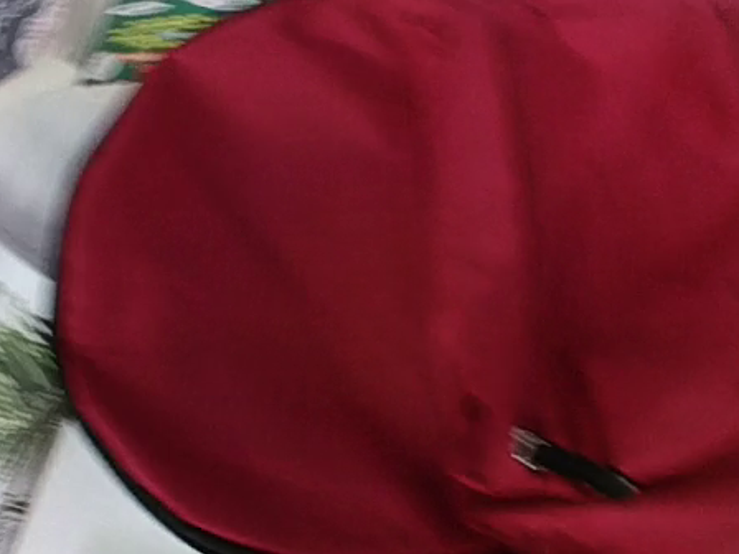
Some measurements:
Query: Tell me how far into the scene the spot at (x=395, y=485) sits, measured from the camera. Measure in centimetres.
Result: About 22.9 cm.
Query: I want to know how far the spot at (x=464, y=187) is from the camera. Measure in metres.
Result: Somewhere near 0.242 m.
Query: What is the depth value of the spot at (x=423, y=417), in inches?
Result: Somewhere near 9.5 in.
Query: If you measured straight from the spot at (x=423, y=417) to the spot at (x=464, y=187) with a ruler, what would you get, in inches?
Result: Close to 4.0 in.
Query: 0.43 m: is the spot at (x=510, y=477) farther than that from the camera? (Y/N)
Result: N
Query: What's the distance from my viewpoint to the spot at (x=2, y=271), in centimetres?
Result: Maybe 27.9 cm.
